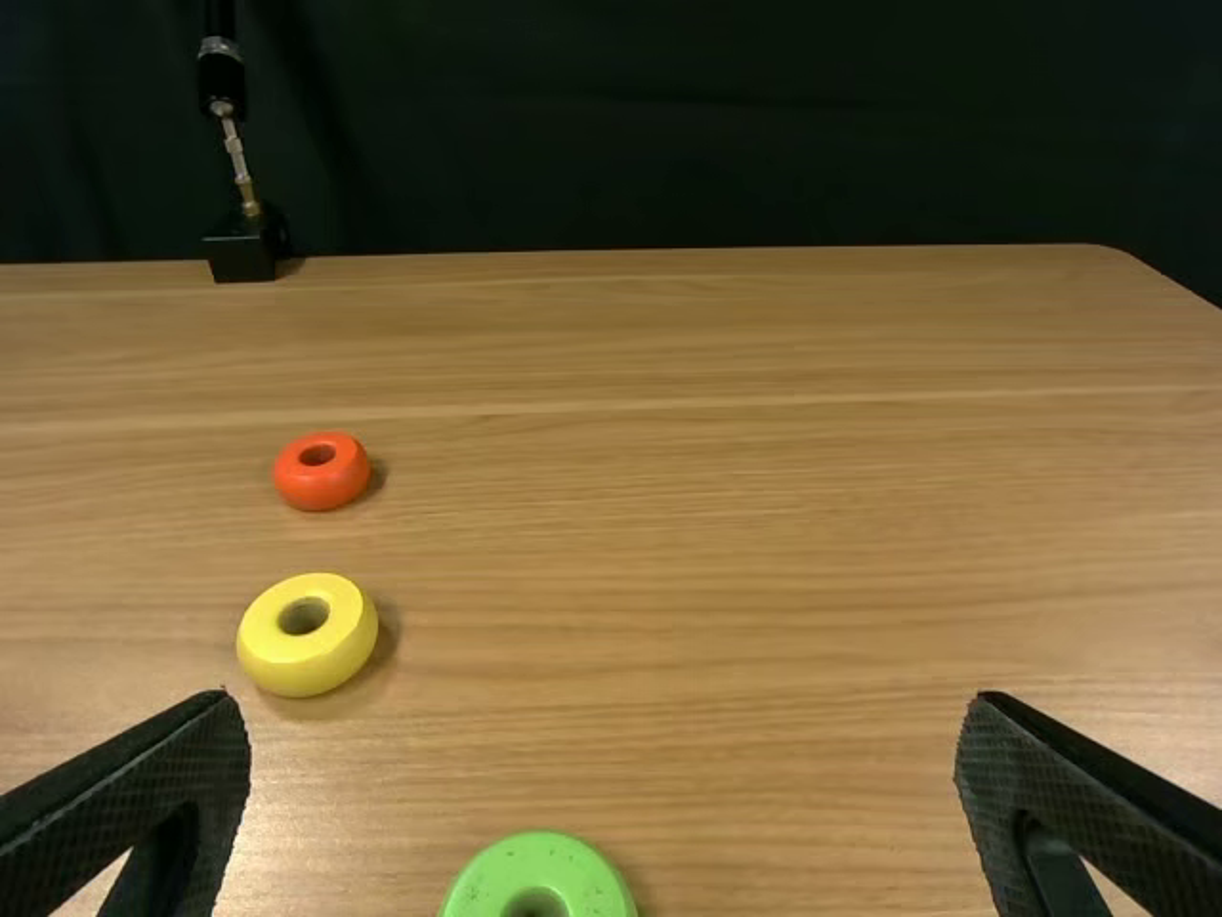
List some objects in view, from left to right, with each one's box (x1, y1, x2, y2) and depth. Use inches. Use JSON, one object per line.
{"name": "black metal stand", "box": [197, 0, 288, 283], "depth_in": 21.4}
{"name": "yellow ring", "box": [237, 573, 378, 697], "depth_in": 10.3}
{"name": "red ring", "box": [273, 432, 370, 512], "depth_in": 13.3}
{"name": "green ring", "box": [439, 831, 636, 917], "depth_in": 7.7}

